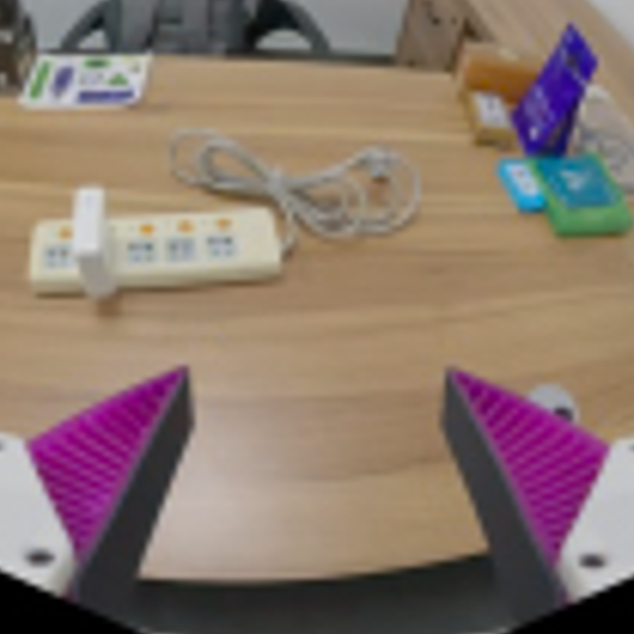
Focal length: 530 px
The wooden table at pixel <9, 320> and the cream charger at pixel <82, 246> sit about 15.3cm from each other.
The point at <374, 51> lies at roughly 193.2cm from the camera.
The estimated distance from the point at <185, 149> to the point at <259, 185> is 13.0cm.
Between the cream charger at pixel <82, 246> and the wooden table at pixel <9, 320>, the one closer to the camera is the cream charger.
The image puts the point at <259, 185> at a depth of 60.3cm.
In camera coordinates, the point at <533, 307> has a depth of 59.6cm.
Judging by eye, the point at <185, 149> is 65.2cm from the camera.
